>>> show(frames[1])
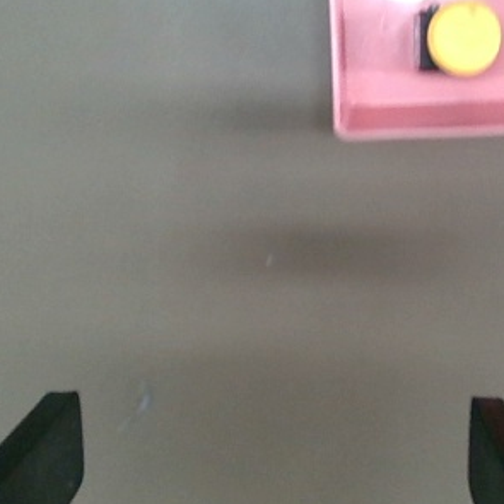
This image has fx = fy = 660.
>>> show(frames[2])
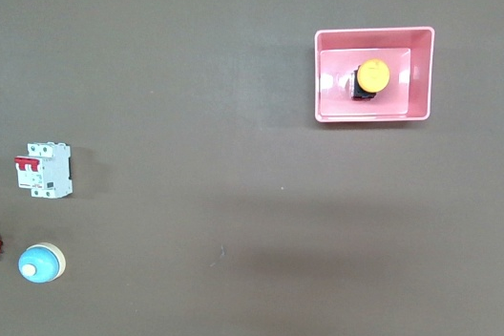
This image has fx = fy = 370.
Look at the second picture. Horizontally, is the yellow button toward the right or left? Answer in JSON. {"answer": "right"}
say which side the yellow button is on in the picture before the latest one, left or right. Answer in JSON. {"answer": "right"}
